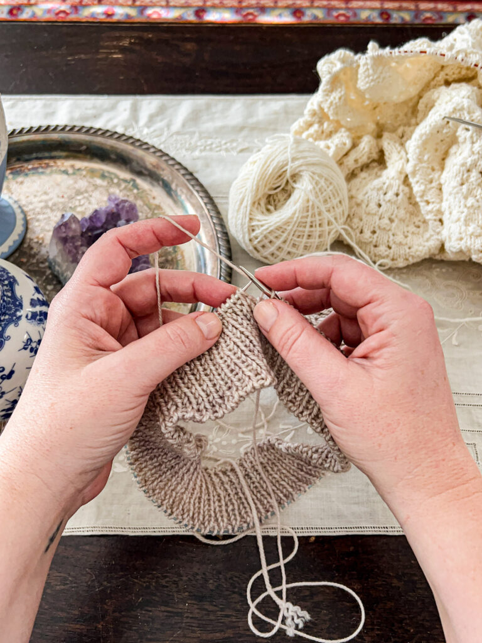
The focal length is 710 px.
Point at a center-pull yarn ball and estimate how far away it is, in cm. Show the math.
Location: (288, 201)
Endpoints: (250, 253), (322, 151)
Apparent span = √((322 − 250)² + (253 − 151)²) = 125 px
Actual span ≈ 8.1 cm
Distance from the camera = focal length × actual span / apparent span = 710 × 8.1 / 125 = 46.0 cm
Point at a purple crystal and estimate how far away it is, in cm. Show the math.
Location: (88, 234)
Endpoints: (49, 257), (136, 210)
Apparent span = √((136 − 49)² + (257 − 210)²) = 99 px
Actual span ≈ 6.4 cm
Distance from the camera = focal length × actual span / apparent span = 710 × 6.4 / 99 = 45.9 cm
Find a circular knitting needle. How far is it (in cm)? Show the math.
Location: (259, 285)
Endpoints: (239, 267), (279, 299)
Apparent span = √((279 − 239)² + (299 − 267)²) = 51 px
Actual span ≈ 2.8 cm
Distance from the camera = focal length × actual span / apparent span = 710 × 2.8 / 51 = 39.0 cm
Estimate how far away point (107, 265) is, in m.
0.365
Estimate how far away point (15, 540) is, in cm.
32.9
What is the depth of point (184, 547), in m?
0.407
